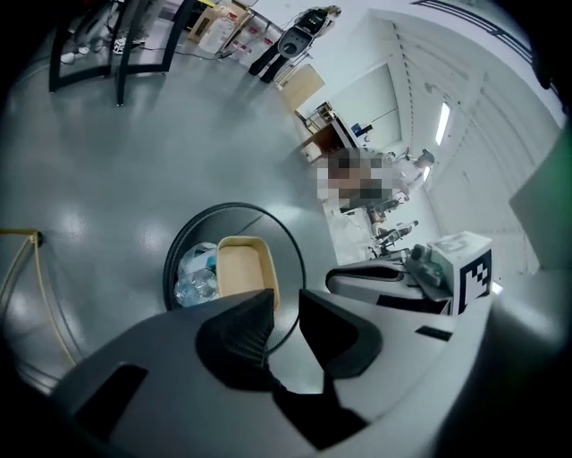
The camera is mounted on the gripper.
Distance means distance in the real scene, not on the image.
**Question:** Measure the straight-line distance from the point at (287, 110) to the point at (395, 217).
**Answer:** about 493.0 centimeters

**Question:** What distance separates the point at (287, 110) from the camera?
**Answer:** about 137.1 centimeters

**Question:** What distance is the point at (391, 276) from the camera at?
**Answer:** about 13.1 centimeters

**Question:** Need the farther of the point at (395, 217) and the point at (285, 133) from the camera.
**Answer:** the point at (395, 217)

